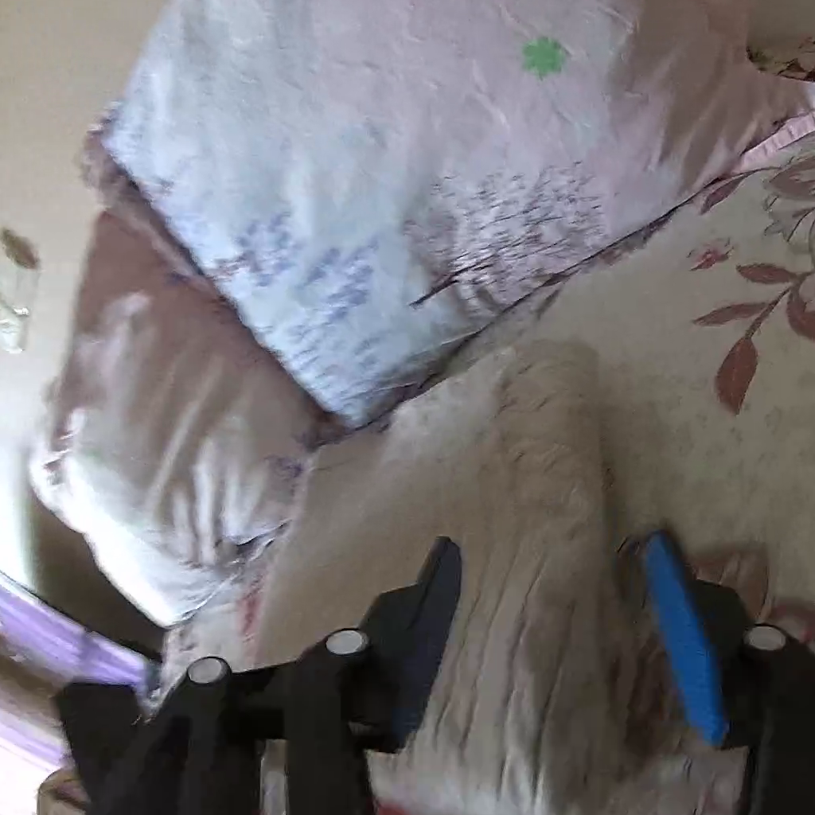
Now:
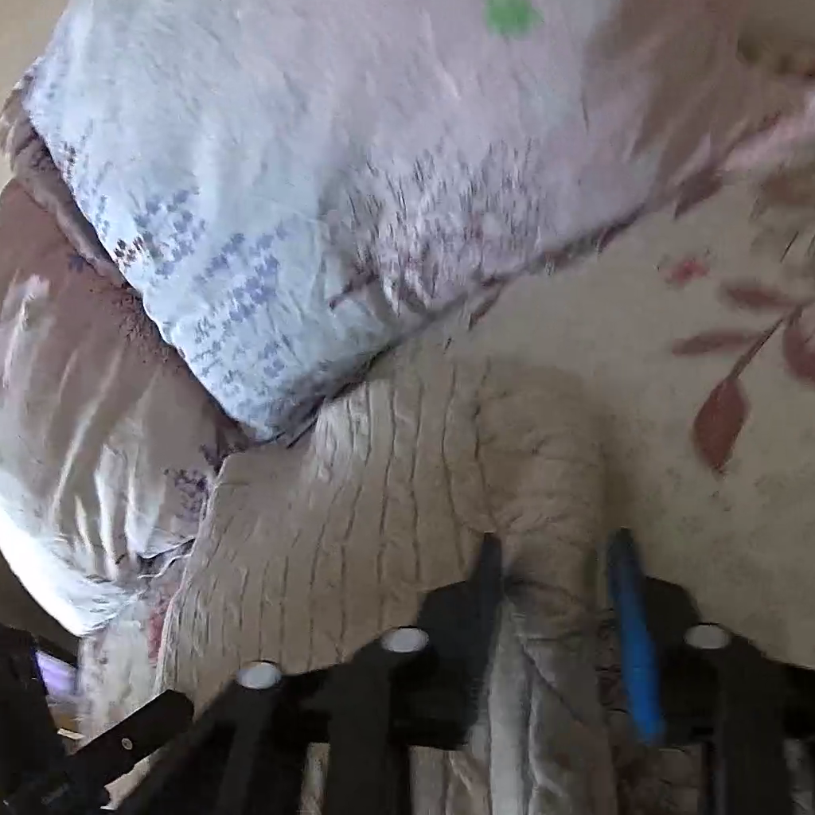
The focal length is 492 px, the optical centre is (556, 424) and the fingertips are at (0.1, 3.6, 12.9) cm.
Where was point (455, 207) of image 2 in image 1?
[517, 219]
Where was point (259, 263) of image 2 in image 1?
[354, 271]
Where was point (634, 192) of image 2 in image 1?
[663, 196]
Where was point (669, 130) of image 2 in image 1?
[688, 141]
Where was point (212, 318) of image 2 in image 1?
[310, 322]
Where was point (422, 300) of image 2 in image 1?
[494, 298]
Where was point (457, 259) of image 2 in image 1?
[522, 262]
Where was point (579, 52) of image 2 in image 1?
[604, 84]
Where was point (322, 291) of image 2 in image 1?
[407, 294]
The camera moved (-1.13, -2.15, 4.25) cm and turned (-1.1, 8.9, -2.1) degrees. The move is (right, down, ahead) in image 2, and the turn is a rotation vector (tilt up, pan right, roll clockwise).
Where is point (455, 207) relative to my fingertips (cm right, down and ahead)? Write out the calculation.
Match in image 1: (517, 219)
Lens distortion: too large to triangulate
Depth ≈ 21.6 cm
Right of the camera ≈ -4.8 cm
Down from the camera ≈ -10.4 cm
From the fingertips = (right, down, depth) − fingertips = (-4.8, -10.4, 21.6) − (0.1, 3.6, 12.9) = (-4.9, -14.0, 8.7) cm
Between the fingers? no
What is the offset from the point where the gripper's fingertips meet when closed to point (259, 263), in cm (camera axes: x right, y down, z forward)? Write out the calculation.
Match in image 1: (354, 271)
Lens distortion: too large to triangulate
Depth ≈ 21.6 cm
Right of the camera ≈ -15.7 cm
Down from the camera ≈ -8.5 cm
From the fingertips = (right, down, depth) − fingertips = (-15.7, -8.5, 21.6) − (0.1, 3.6, 12.9) = (-15.8, -12.1, 8.7) cm
Between the fingers? no
